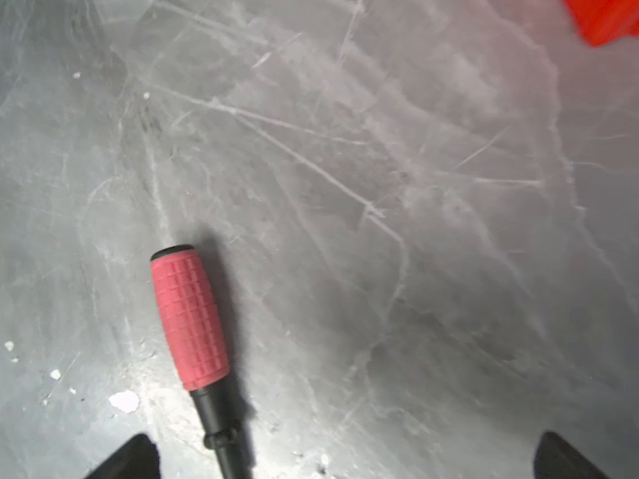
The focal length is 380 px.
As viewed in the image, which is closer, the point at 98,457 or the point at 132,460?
the point at 132,460

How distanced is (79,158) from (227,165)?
0.077m

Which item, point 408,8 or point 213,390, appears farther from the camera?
point 408,8

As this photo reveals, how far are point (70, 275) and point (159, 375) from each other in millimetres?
65

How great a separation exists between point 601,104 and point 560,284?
0.260 feet

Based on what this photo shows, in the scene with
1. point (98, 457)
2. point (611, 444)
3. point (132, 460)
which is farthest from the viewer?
point (98, 457)

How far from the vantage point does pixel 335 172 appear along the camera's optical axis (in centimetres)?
17.9

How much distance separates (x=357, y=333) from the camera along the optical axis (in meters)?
0.168

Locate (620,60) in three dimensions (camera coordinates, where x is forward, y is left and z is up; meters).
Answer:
(0.172, -0.138, 0.076)

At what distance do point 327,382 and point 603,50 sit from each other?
18.9cm

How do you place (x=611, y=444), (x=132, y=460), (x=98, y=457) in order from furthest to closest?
(x=98, y=457) → (x=611, y=444) → (x=132, y=460)

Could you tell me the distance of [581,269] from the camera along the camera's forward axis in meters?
0.162

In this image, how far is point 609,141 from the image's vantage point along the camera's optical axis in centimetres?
16.8

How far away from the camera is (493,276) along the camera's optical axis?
16.6cm

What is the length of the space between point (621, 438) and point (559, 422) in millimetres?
24

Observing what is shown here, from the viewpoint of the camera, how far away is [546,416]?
0.513 ft

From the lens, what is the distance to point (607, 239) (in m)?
0.163

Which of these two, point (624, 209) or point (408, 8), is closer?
point (624, 209)

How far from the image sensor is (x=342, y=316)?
170 millimetres

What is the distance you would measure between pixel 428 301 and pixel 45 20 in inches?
9.45

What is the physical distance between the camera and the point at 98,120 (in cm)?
19.5

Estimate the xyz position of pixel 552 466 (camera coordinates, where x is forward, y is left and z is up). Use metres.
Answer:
(0.082, -0.051, -0.046)

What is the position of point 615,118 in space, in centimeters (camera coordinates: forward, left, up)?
(16.9, -13.3, 5.1)
